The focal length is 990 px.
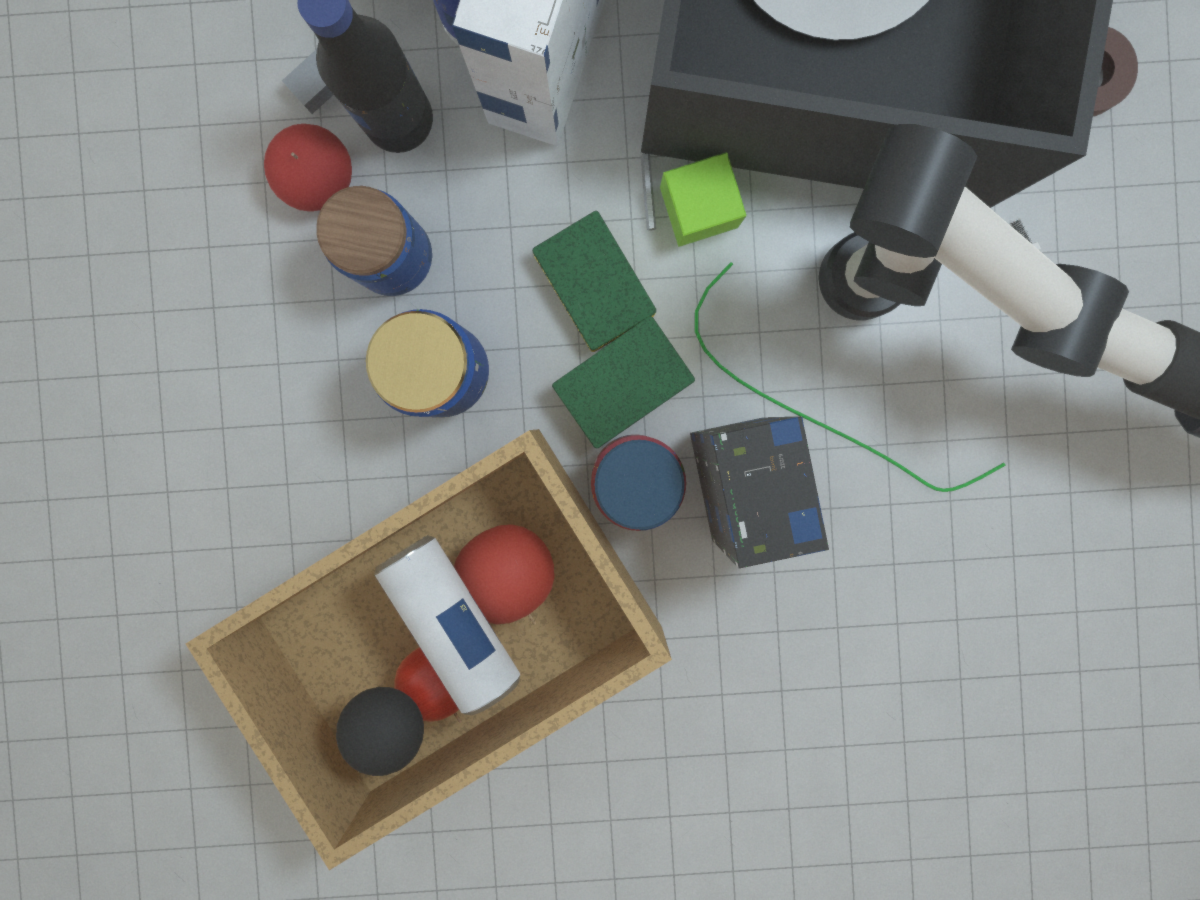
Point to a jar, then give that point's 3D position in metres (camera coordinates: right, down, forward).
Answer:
(638, 482), at (0.029, 0.024, 0.747)

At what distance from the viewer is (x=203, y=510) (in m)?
0.854

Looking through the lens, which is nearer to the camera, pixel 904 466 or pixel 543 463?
pixel 543 463

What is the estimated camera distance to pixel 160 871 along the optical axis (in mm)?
862

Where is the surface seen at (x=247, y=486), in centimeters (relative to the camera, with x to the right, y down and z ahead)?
(-30.2, 3.1, 85.3)

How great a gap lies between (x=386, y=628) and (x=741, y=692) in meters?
0.310

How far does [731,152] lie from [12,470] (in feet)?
2.178

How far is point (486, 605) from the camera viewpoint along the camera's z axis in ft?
2.547

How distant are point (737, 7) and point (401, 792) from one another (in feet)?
2.302

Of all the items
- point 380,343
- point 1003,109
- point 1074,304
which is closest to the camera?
point 1074,304

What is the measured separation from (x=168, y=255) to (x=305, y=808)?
18.50 inches

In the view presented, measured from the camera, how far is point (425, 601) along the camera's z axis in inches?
29.04

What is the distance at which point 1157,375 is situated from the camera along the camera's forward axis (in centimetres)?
67.6

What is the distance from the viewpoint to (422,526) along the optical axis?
0.851 metres

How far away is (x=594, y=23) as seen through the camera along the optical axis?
0.820 metres

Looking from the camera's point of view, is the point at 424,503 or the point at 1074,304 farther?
the point at 424,503

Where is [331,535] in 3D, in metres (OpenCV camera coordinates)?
(-0.231, 0.073, 0.854)

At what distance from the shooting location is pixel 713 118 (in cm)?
72.5
